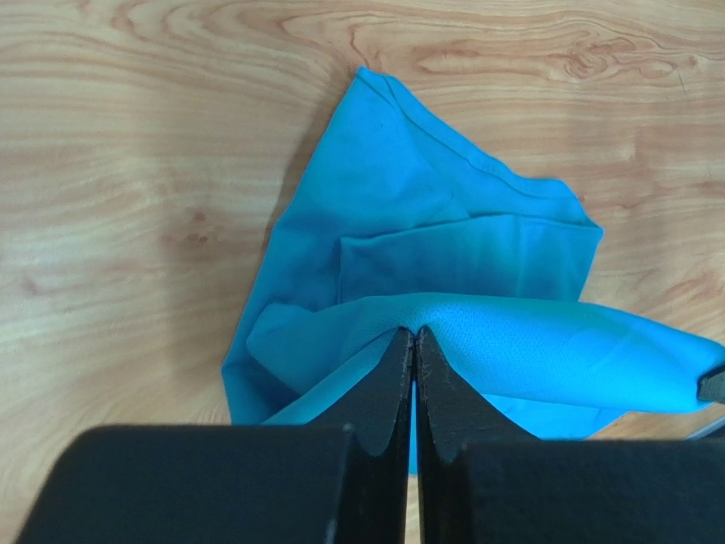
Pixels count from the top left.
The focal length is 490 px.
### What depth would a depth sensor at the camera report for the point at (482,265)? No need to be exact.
13 in

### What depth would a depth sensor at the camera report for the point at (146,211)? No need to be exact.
10 in

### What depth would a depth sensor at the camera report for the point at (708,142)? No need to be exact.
17 in

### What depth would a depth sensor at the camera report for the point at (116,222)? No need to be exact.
10 in

